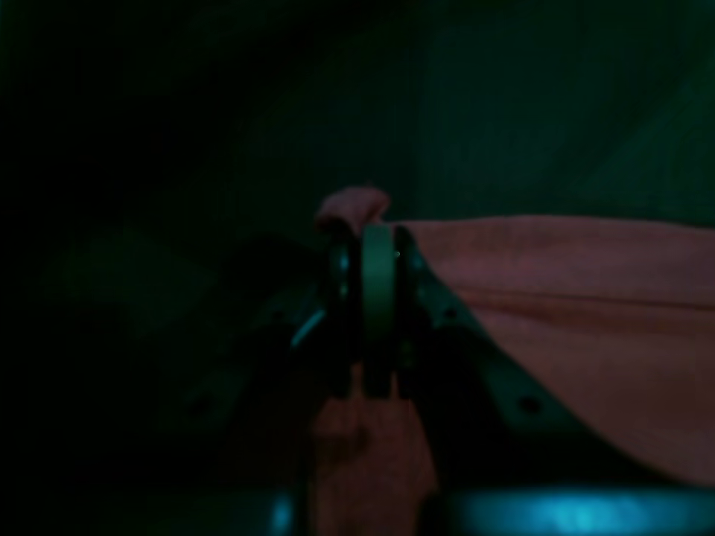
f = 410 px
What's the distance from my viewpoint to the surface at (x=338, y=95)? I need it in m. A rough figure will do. 0.19 metres
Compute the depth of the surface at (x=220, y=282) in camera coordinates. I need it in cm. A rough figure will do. 18 centimetres
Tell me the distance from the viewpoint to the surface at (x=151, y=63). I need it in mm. 176 millimetres
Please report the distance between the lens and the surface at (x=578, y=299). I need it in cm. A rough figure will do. 19 centimetres
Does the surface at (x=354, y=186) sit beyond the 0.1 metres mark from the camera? yes
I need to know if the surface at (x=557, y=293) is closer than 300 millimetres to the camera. yes
